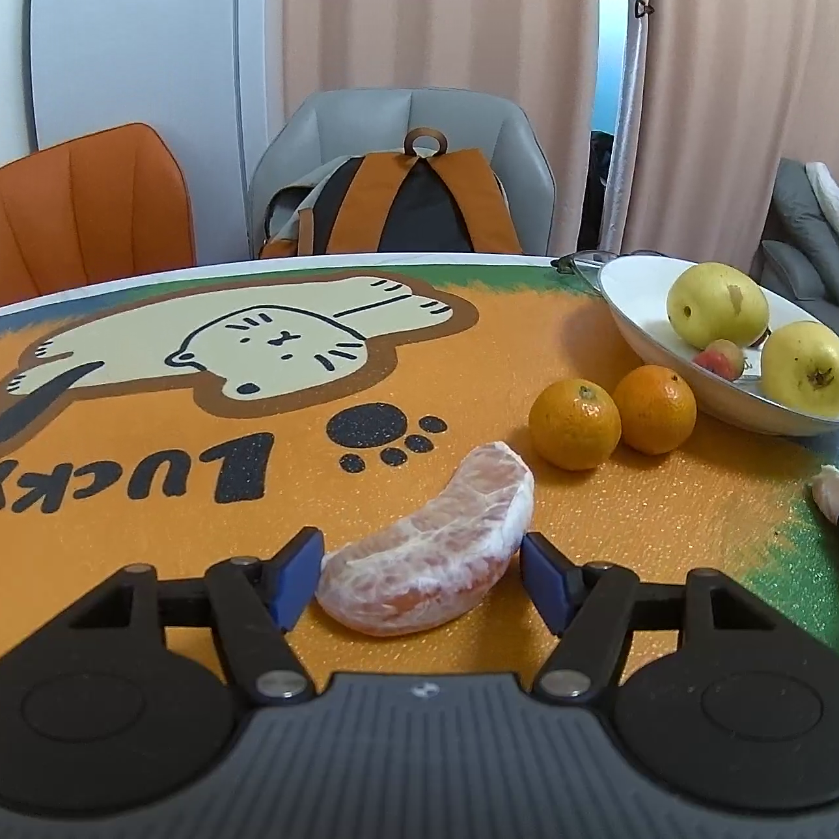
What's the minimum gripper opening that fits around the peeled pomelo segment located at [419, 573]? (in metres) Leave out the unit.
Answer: 0.034
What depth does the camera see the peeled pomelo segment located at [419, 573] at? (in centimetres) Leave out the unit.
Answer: 12.9
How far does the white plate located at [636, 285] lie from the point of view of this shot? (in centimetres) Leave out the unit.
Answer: 30.4
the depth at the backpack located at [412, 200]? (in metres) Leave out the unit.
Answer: 0.603
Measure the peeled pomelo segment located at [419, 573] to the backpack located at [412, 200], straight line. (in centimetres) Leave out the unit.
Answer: 58.7
